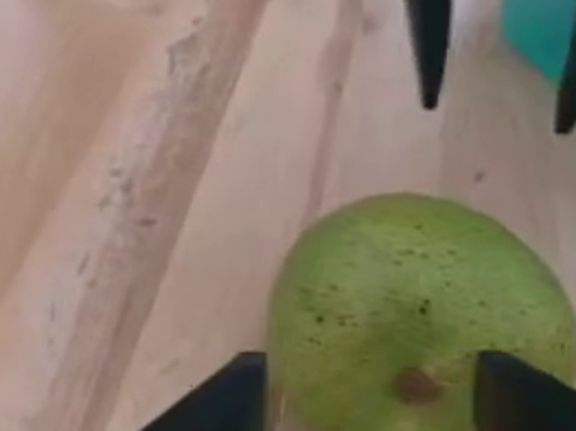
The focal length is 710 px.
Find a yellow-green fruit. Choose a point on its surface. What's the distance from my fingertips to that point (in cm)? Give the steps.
Where the fingertips would meet: pixel (370, 382), depth ≈ 10.9 cm
Yellow-green fruit: pixel (412, 287), depth ≈ 16.5 cm
Forward = object depth − fingertip depth = 16.5 − 10.9 = 5.6 cm
Right of the fingertips ≈ 1.5 cm
Down from the fingertips ≈ -1.2 cm
Distance = √(forward² + right² + down²) = √(5.6² + 1.5² + (-1.2)²) = 5.9 cm
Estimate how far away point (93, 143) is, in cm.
27.9
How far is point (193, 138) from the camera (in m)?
0.289
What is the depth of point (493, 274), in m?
0.169
